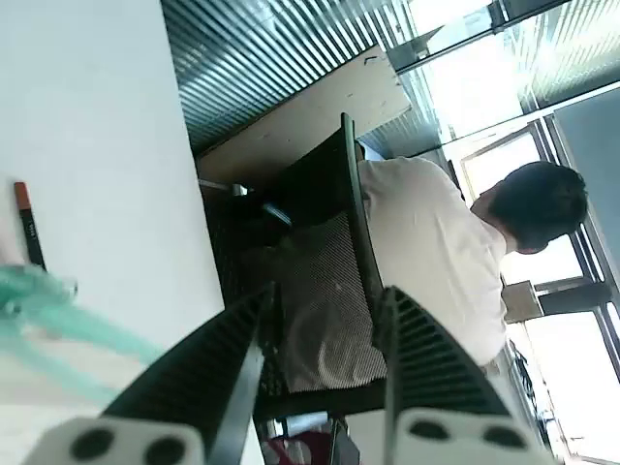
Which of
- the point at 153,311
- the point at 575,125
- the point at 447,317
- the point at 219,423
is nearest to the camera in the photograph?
the point at 219,423

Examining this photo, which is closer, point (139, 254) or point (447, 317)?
point (139, 254)

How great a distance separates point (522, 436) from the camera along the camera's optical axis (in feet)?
0.242

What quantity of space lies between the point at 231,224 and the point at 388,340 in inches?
31.46

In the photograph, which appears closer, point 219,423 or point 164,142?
point 219,423

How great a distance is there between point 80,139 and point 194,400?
0.455 metres

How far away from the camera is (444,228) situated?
0.800 meters

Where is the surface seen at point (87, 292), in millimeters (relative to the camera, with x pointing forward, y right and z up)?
(412, -219, -56)

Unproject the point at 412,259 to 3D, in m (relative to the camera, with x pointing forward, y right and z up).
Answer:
(0.788, 0.165, -0.047)

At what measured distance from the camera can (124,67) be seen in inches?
21.70

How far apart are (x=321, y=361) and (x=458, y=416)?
0.681 m

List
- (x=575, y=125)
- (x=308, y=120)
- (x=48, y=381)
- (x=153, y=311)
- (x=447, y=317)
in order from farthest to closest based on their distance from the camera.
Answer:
(x=575, y=125) → (x=308, y=120) → (x=447, y=317) → (x=153, y=311) → (x=48, y=381)

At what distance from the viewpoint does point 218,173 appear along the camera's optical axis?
1.337 metres

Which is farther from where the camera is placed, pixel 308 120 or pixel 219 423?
pixel 308 120

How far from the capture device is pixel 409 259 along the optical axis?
2.582 feet

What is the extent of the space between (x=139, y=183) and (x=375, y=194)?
0.442 meters

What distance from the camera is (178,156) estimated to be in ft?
1.945

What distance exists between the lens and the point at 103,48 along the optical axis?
52.6 cm

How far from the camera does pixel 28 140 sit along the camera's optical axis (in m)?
0.404

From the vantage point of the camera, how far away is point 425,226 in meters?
0.797

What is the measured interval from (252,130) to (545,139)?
134.6 cm

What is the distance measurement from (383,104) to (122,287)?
978 mm

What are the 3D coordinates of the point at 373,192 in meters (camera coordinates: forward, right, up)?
(0.828, 0.100, 0.077)
